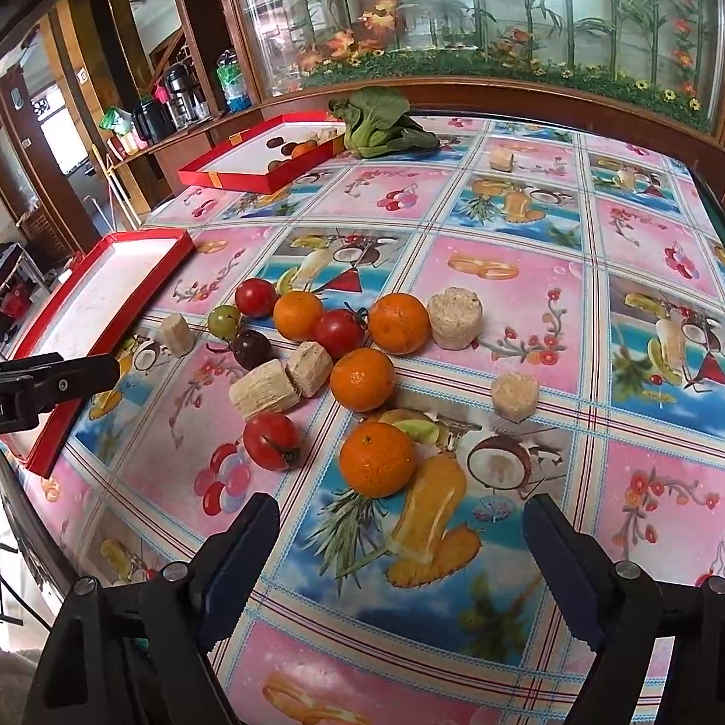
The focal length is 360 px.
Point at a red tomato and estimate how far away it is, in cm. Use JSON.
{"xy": [269, 436], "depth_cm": 16.8}
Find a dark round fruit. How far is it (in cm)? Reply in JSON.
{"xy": [253, 349], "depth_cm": 21.1}
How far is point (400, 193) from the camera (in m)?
0.330
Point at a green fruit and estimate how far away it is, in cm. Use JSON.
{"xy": [223, 320], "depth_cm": 23.1}
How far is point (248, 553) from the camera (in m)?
0.083
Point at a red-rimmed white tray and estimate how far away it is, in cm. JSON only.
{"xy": [107, 294], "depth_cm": 31.1}
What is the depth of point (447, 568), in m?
0.153
